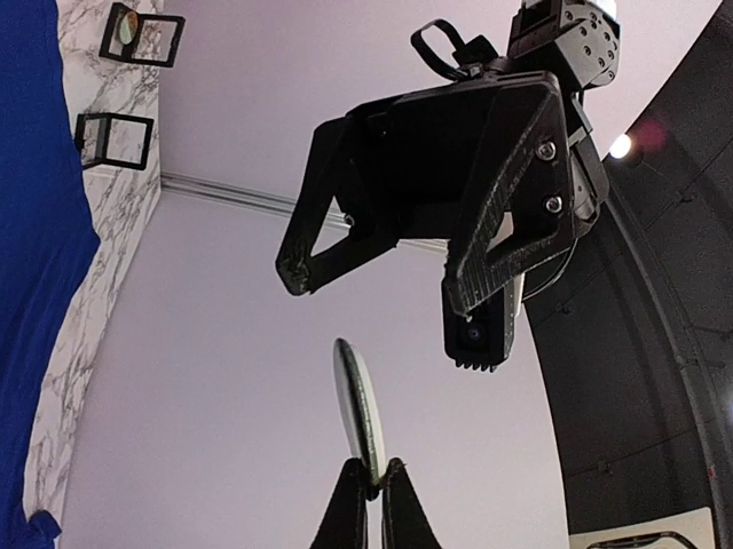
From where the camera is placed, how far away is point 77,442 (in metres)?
0.453

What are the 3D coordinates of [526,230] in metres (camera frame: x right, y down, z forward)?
(0.058, -0.016, 0.136)

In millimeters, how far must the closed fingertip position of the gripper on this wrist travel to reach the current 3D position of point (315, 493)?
566

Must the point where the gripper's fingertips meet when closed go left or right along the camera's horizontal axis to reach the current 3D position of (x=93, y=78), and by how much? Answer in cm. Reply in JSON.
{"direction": "left", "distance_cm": 32.3}

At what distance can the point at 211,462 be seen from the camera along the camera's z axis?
530 mm

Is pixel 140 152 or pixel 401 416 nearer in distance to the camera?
pixel 140 152

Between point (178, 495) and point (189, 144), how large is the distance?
65.7 centimetres

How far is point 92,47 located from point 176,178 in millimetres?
491

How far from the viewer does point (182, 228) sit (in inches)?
29.62

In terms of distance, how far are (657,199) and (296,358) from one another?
2372 millimetres

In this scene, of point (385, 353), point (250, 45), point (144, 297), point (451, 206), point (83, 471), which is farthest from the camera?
point (385, 353)

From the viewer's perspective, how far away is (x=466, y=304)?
3.81 inches

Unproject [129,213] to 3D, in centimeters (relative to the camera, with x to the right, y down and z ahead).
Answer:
(-42.1, -10.5, 59.9)

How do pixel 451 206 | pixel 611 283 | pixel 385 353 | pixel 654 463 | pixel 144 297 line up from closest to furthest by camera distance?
1. pixel 451 206
2. pixel 144 297
3. pixel 385 353
4. pixel 654 463
5. pixel 611 283

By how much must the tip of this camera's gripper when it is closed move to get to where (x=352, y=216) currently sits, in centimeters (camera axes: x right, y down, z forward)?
(-0.8, -7.8, 8.4)

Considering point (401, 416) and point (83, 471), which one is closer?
point (83, 471)

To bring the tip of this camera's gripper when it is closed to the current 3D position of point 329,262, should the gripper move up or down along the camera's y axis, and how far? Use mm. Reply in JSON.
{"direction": "up", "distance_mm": 57}

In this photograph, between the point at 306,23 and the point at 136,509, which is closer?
the point at 136,509

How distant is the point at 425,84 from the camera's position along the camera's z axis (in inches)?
25.19

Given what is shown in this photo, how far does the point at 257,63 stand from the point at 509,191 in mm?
644

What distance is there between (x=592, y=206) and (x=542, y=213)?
5.01 inches

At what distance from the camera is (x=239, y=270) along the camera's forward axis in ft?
2.454

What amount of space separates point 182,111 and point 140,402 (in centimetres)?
53.7

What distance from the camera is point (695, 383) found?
1.526 m

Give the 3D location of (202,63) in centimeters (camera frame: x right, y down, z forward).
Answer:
(-29.5, -37.2, 58.4)

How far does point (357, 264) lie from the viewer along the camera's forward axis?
0.162 m

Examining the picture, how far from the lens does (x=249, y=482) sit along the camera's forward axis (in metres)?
0.535
